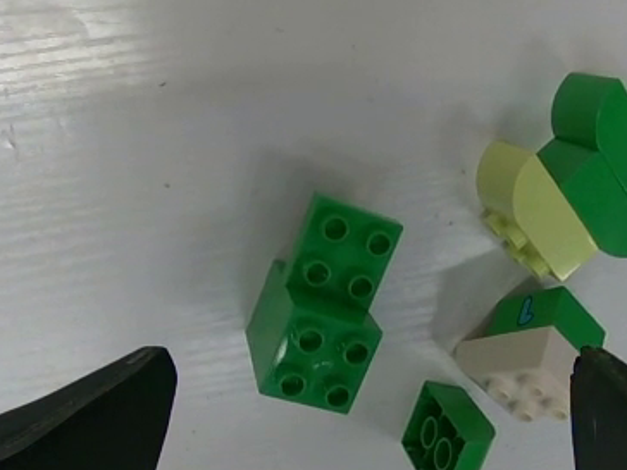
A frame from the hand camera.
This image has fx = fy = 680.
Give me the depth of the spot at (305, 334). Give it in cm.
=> 21.0 cm
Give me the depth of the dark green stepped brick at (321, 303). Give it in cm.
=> 22.0 cm
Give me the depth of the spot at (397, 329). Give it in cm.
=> 26.9 cm
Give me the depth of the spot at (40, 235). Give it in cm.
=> 23.5 cm
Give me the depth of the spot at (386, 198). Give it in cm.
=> 25.4 cm
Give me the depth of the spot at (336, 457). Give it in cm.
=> 28.1 cm
